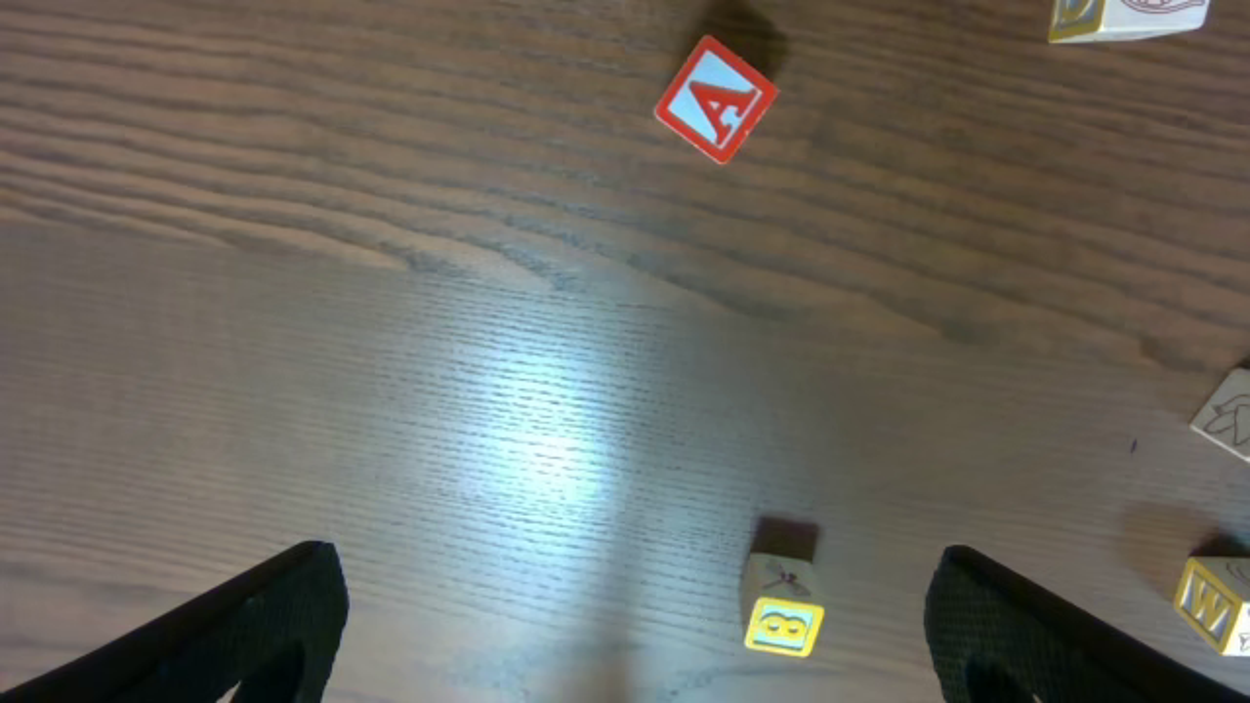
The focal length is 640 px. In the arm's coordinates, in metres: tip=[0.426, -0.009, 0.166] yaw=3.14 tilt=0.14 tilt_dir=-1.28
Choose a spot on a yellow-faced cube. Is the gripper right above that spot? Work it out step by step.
Yellow-faced cube: at (784, 610)
Going straight down, the gripper lands at: (645, 299)
Gap right in the picture: about 0.062 m
Gap up in the picture: about -0.129 m
Picture right, in the arm's axes = (cos(yaw), sin(yaw)) = (cos(3.14), sin(3.14)) = (-1.000, 0.002)
Picture up, in the arm's axes = (-sin(yaw), cos(yaw)) = (-0.002, -1.000)
Move = gap right * picture right + gap up * picture up = 0.062 * (-1.000, 0.002) + (-0.129) * (-0.002, -1.000) = (-0.062, 0.129) m
Target = tip + move = (0.426, -0.009) + (-0.062, 0.129) = (0.364, 0.120) m
Distance to move = sqrt((-0.062)^2 + 0.129^2) = 0.143 m
Lined up (within 0.02 m)? 0.143 >= 0.02, so no
